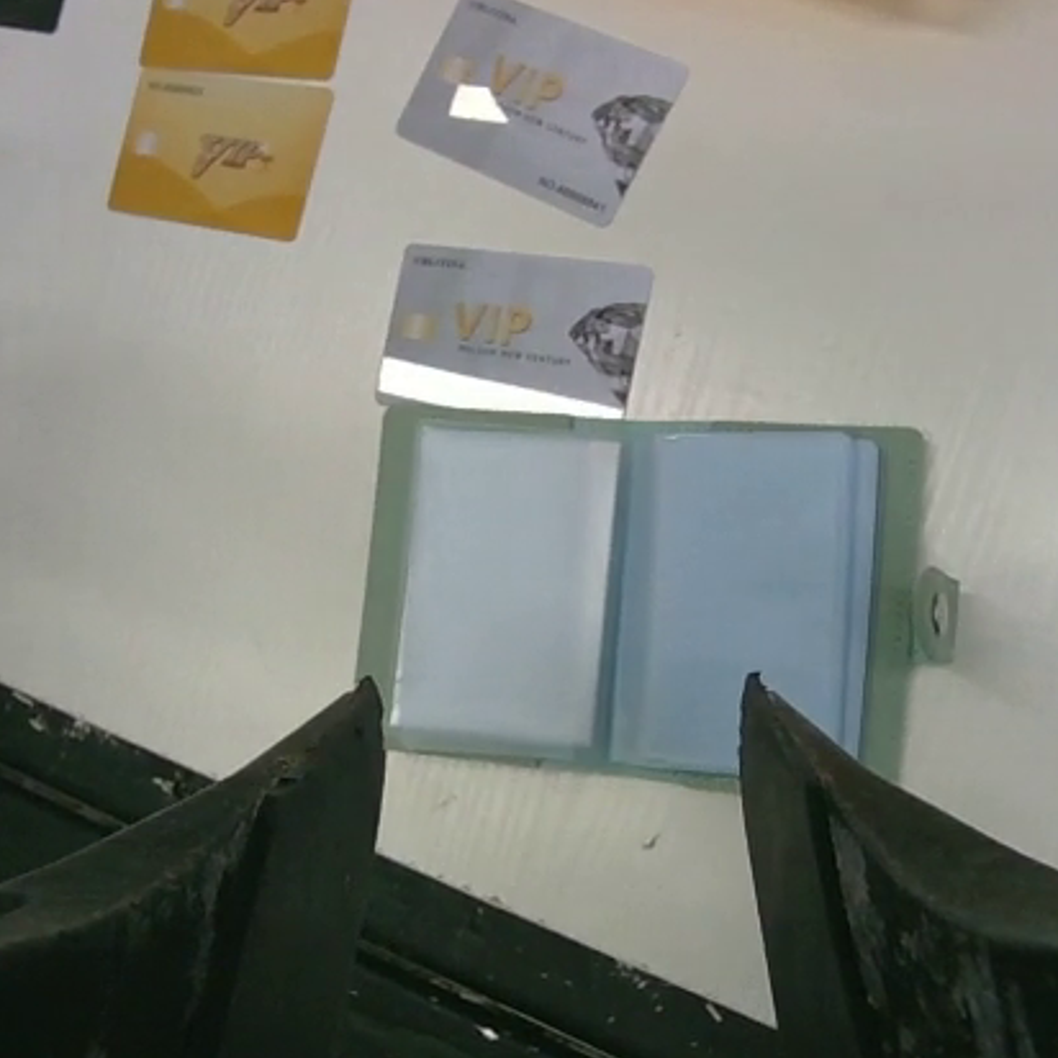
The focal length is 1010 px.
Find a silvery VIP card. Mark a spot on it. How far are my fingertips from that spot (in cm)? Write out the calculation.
Where the fingertips would meet: at (558, 719), depth ≈ 14.9 cm
Silvery VIP card: at (532, 98), depth ≈ 31.7 cm
Ahead = object depth − fingertip depth = 31.7 − 14.9 = 16.8 cm
Right of the fingertips ≈ -1.5 cm
Down from the fingertips ≈ -17.4 cm
Straight-line distance = √(ahead² + right² + down²) = √(16.8² + (-1.5)² + (-17.4)²) = 24.2 cm
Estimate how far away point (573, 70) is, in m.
0.313
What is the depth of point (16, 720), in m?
0.370
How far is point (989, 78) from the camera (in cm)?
27.4
